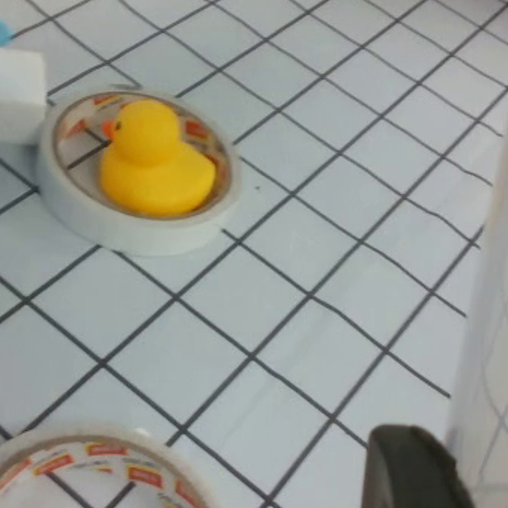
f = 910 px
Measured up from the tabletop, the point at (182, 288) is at 0.000 metres.
